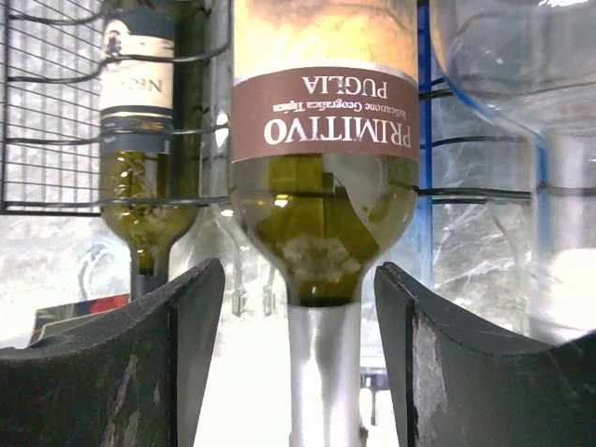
Along the gripper's pointing direction, how far is the fingertip plane from the bottle at (325, 106)?

Approximately 25 mm.

Find the left/right offset of the bottle at (325, 106) relative to the tips of the gripper.

9 mm to the right.

